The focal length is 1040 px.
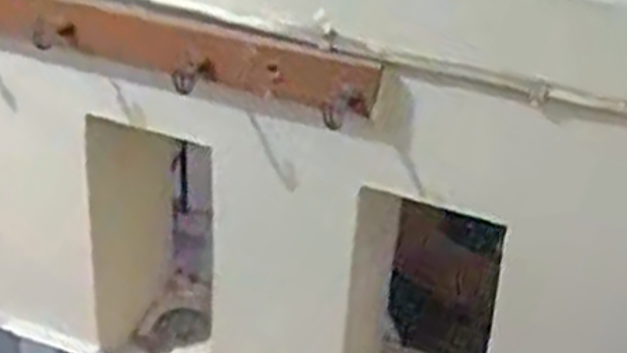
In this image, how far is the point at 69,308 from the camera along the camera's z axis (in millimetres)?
978

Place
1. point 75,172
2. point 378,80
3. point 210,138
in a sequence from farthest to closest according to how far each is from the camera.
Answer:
point 75,172, point 210,138, point 378,80

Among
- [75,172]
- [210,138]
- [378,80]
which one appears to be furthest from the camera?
[75,172]

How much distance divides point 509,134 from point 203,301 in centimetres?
47.1

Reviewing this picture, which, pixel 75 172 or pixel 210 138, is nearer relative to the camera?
pixel 210 138

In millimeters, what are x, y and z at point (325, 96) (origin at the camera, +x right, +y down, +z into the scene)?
(8, -56, 726)

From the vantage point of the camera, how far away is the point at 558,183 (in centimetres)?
72.5

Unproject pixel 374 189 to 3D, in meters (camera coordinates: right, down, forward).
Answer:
(0.045, 0.009, 0.769)

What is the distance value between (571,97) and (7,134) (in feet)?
1.594

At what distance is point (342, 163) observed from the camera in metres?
0.763

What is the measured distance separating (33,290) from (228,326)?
195mm

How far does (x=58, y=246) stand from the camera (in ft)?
3.101

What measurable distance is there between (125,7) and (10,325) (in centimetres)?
40.2

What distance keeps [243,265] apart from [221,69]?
0.203 m

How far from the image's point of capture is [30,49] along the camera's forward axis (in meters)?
0.803

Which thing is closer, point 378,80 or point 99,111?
point 378,80

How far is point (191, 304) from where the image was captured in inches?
42.66

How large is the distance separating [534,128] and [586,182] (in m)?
0.055

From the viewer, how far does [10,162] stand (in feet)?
2.989

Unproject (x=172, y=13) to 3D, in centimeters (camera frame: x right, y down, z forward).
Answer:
(-10.2, -11.8, 74.5)

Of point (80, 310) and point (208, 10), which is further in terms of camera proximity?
point (80, 310)

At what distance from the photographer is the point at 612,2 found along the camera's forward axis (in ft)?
1.961

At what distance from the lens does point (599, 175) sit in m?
0.701
